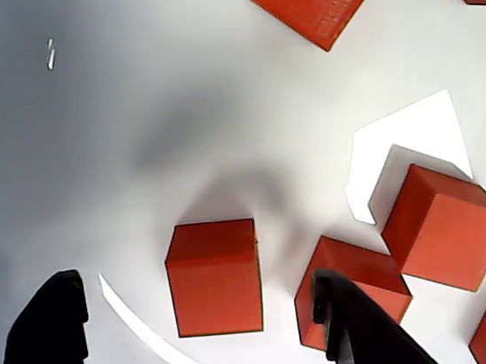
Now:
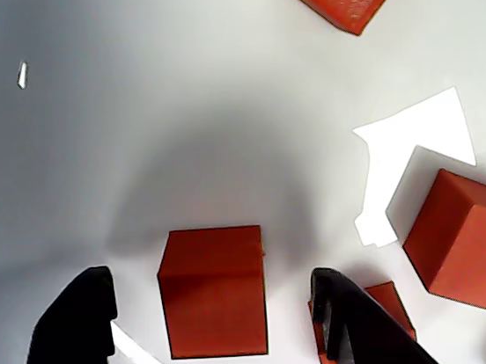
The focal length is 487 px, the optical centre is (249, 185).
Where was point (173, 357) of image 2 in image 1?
[180, 335]
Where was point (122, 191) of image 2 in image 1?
[135, 191]
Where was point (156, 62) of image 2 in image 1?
[161, 79]
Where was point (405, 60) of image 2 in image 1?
[377, 70]
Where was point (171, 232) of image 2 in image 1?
[176, 226]
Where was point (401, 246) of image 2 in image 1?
[380, 234]
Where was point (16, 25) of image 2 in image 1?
[36, 48]
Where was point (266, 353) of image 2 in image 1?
[261, 330]
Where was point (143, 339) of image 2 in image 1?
[154, 322]
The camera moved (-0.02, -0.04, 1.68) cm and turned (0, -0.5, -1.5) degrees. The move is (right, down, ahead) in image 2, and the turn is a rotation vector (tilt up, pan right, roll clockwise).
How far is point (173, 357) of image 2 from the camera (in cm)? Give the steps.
Match in image 1: (180, 335)
Lens distortion: too large to triangulate
Depth by eye ≈ 9.6 cm
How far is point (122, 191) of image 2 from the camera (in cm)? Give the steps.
Match in image 1: (135, 191)
Lens distortion: small
Without the rotation = (135, 191) rotated by (0, 0.5, 1.5) degrees = (139, 188)
Disparity in x = 139 - 122 = 17 px
Pixels from centre = 139 - 249 = -110 px
Depth = (focal length * move right - pixels from centre * move ahead) / disparity = (487 * (-0.02) - (-110) * 1.68) / 17 = (-9.74 - (-184.8)) / 17 = 175.06 / 17 = 10.3 cm
